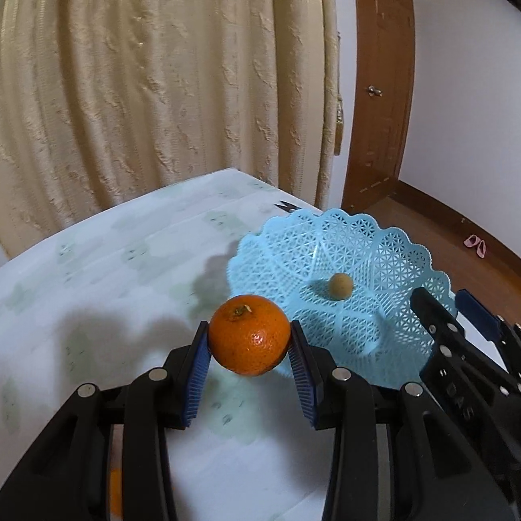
In camera-relative terms, what left/right, up/down and forward/back movement carries the orange seen at (x=248, y=333) to the position of the small yellow fruit seen at (x=340, y=284)?
(a) 91 mm left, then 8 mm up, then 137 mm forward
(b) 91 mm right, then 8 mm up, then 137 mm forward
-> (b) 91 mm right, then 8 mm up, then 137 mm forward
Robot gripper fingers open to 83 mm: is the orange seen at (x=248, y=333) narrow enough to fit between them?
(a) No
(b) Yes
-> (b) Yes
